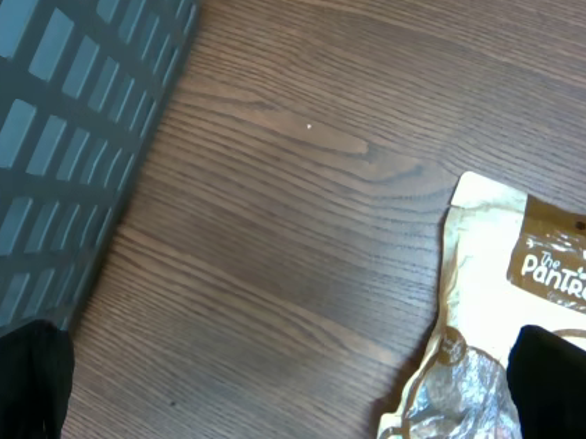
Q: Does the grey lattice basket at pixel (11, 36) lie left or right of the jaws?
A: left
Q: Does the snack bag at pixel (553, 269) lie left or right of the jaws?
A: right
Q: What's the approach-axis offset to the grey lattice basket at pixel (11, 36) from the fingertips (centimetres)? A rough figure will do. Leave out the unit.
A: 9
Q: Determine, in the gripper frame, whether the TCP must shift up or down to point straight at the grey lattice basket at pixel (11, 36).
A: up
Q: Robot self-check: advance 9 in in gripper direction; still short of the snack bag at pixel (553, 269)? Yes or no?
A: no
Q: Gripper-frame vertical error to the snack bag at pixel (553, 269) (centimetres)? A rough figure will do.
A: 9 down
